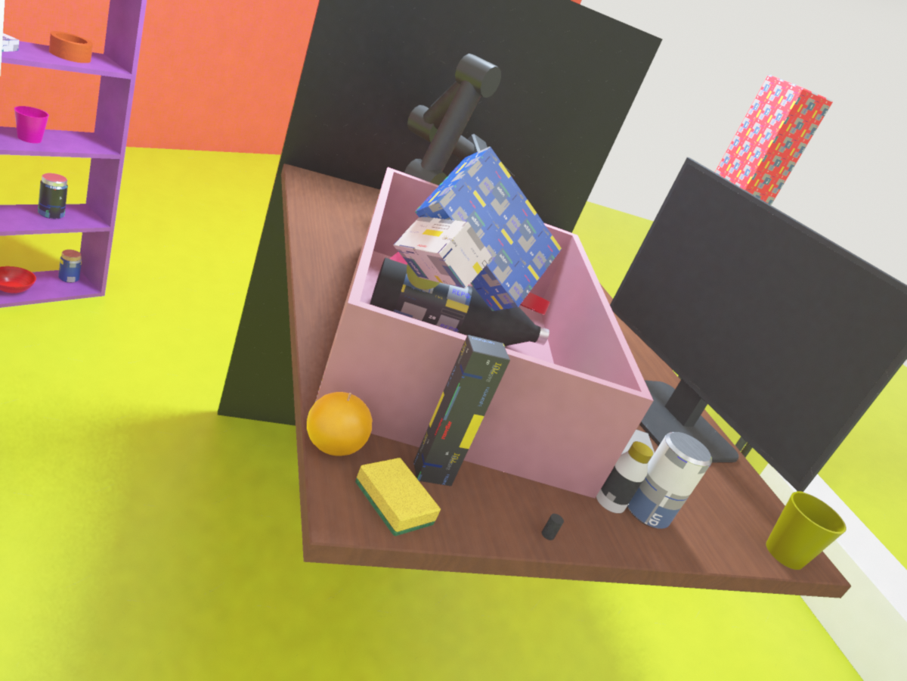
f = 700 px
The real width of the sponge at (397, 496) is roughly 6.1 cm.
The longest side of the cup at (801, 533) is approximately 10.9 cm.
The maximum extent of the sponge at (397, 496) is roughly 9.3 cm.
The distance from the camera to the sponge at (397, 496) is 78.5 cm.
